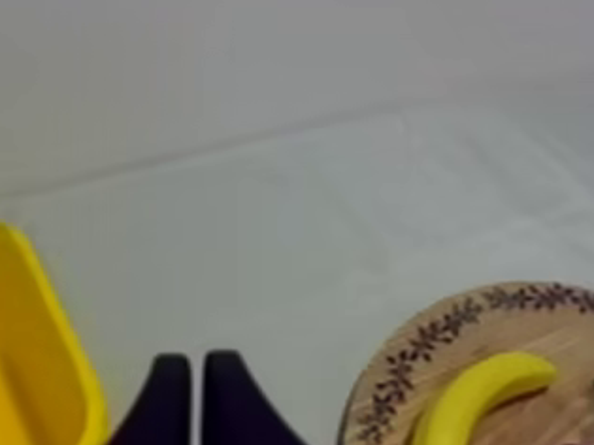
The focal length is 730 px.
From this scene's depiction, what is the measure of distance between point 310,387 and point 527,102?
49.6 centimetres

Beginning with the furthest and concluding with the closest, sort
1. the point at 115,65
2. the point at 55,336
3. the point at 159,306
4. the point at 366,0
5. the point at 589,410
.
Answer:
the point at 366,0
the point at 115,65
the point at 159,306
the point at 589,410
the point at 55,336

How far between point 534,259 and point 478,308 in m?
0.102

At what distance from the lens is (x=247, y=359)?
527 millimetres

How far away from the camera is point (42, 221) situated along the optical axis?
0.635 metres

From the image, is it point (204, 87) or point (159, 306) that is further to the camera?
point (204, 87)

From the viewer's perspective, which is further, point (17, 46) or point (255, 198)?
point (255, 198)

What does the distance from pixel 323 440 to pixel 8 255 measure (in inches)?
9.49

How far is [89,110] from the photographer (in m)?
0.635

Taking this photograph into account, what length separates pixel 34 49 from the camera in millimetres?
578

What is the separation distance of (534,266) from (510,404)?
155mm

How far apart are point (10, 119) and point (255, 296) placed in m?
0.266

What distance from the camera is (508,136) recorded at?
30.44 inches

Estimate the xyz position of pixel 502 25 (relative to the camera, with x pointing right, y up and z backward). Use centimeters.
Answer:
(23.6, 22.1, -78.1)

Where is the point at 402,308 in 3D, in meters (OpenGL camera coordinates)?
(0.084, -0.067, -0.570)

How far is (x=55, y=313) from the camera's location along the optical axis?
1.267 ft

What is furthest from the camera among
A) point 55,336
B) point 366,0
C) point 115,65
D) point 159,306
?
point 366,0

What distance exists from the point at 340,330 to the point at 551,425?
0.176m

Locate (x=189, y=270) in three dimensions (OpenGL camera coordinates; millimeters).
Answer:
(-88, -39, -594)

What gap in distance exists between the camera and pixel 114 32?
60.1 cm

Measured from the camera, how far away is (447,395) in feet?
1.509

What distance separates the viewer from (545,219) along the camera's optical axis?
66.5 centimetres

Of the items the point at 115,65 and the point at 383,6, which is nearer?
the point at 115,65
